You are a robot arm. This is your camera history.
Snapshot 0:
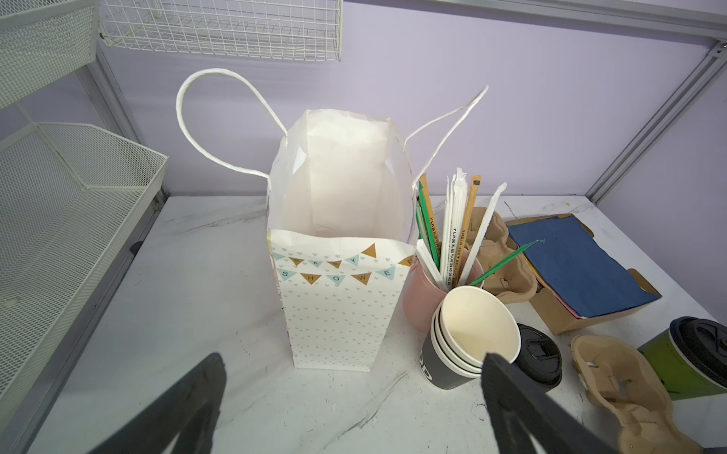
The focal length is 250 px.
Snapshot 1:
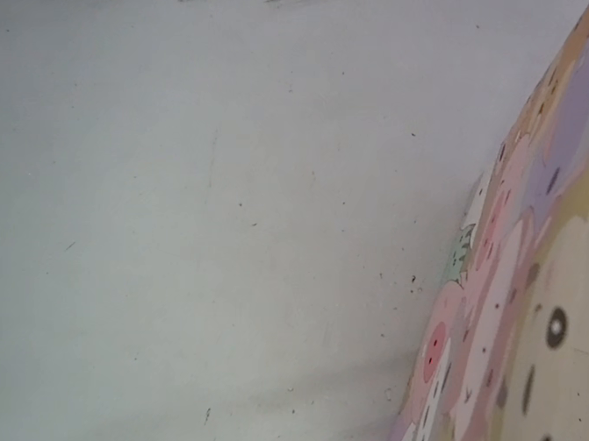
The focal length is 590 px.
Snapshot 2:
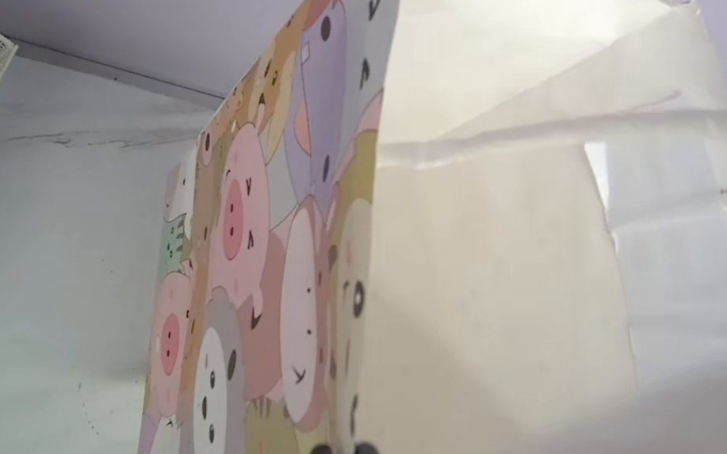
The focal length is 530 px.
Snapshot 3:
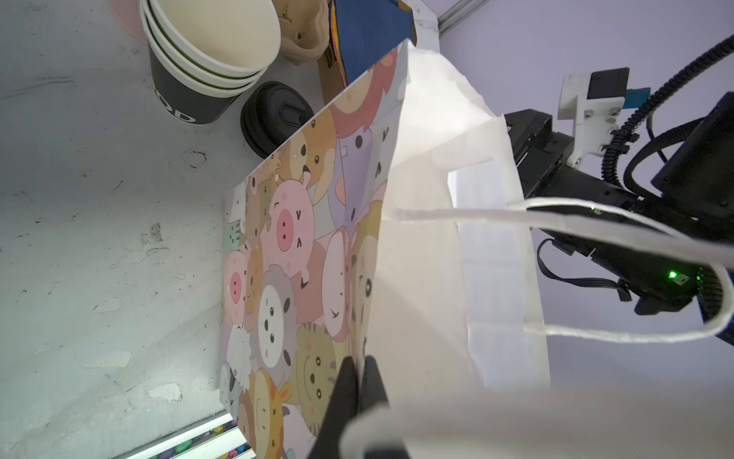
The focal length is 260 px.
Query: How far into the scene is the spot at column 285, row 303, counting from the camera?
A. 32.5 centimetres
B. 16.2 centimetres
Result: B. 16.2 centimetres
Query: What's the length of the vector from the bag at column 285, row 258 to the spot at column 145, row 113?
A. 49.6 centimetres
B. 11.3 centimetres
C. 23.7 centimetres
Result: C. 23.7 centimetres
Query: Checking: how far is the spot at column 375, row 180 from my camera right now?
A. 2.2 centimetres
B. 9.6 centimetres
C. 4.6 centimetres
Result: B. 9.6 centimetres
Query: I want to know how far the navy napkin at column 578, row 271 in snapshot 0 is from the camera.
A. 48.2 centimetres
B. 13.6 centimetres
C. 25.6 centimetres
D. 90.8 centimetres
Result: A. 48.2 centimetres
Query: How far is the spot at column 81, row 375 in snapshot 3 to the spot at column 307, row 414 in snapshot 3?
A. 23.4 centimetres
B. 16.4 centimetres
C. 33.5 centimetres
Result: A. 23.4 centimetres
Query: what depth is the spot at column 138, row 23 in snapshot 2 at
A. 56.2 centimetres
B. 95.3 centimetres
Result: A. 56.2 centimetres
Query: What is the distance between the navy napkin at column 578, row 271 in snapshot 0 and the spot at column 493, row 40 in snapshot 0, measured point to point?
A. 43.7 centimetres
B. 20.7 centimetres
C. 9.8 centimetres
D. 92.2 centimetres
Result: A. 43.7 centimetres
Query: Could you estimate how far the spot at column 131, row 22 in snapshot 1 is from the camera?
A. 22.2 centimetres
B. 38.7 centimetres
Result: B. 38.7 centimetres
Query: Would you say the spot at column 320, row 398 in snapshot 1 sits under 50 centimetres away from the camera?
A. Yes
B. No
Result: A. Yes
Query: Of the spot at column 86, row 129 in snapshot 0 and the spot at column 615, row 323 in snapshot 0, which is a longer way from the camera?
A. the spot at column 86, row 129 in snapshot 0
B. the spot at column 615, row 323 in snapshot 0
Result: B. the spot at column 615, row 323 in snapshot 0
